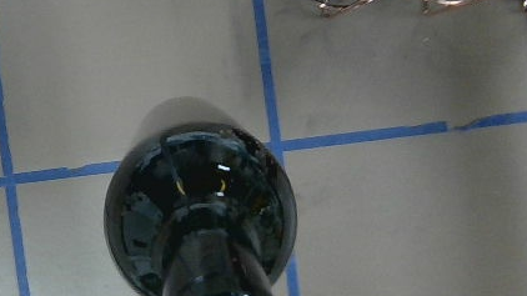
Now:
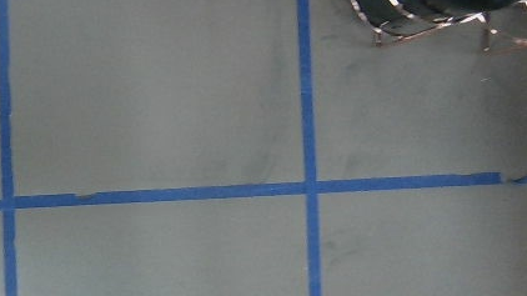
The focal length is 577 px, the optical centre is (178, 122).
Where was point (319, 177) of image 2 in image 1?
[282, 137]
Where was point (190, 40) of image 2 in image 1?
[158, 23]
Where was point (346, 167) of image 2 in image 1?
[306, 127]
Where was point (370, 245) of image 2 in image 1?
[331, 194]
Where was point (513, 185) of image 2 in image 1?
[460, 132]
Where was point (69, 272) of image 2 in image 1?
[67, 237]
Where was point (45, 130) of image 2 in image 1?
[35, 114]
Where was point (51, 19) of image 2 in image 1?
[32, 14]
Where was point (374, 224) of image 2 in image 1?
[333, 175]
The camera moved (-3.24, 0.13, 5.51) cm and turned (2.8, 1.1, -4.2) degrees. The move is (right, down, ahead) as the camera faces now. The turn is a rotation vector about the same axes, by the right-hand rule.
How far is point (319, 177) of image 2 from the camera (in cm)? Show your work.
In image 1: (282, 137)
Lens distortion: small
Corrected for the turn = (282, 137) rotated by (-2.8, -1.1, 4.2) degrees = (268, 172)
Parallax in x = 268 - 319 = -51 px
Pixels from centre = 268 - 178 = 90 px
Depth = (focal length · move right - pixels from centre · move ahead) / parallax = (577 · (-3.24) - 90 · 5.51) / (-51) = (-1869.48 - 495.9) / (-51) = -2365.38 / (-51) = 46.4 cm
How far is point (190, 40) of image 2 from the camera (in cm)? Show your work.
In image 1: (158, 23)
Lens distortion: small
Corrected for the turn = (158, 23) rotated by (-2.8, -1.1, 4.2) degrees = (153, 50)
Parallax in x = 153 - 190 = -37 px
Pixels from centre = 153 - 178 = -25 px
Depth = (focal length · move right - pixels from centre · move ahead) / parallax = (577 · (-3.24) - (-25) · 5.51) / (-37) = (-1869.48 - (-137.75)) / (-37) = -1731.73 / (-37) = 46.8 cm
